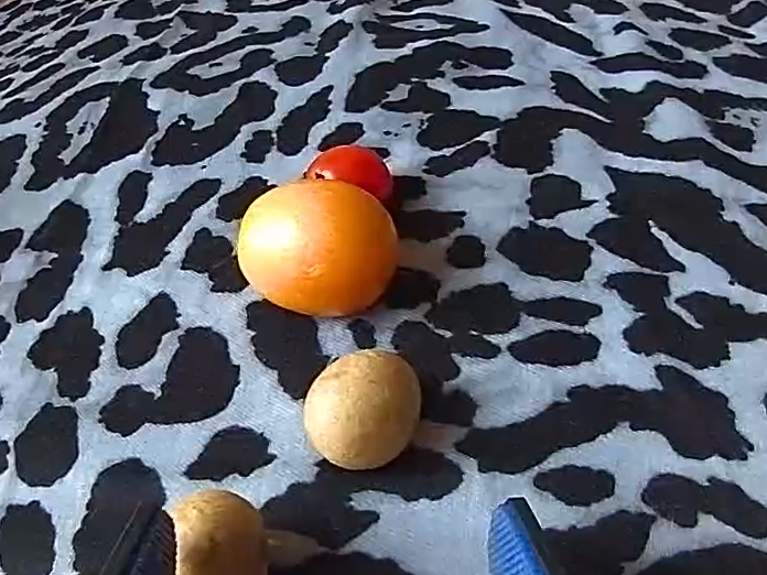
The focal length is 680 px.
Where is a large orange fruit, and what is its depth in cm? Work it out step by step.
Location: (316, 247)
Endpoints: (237, 247), (397, 247)
Apparent size = 397 - 237 = 160 px
Actual size ≈ 4.3 cm
Distance from the camera = focal length · actual size / apparent size = 680 · 4.3 / 160 = 18.3 cm
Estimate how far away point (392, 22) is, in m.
0.292
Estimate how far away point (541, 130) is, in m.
0.221
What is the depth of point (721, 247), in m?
0.173
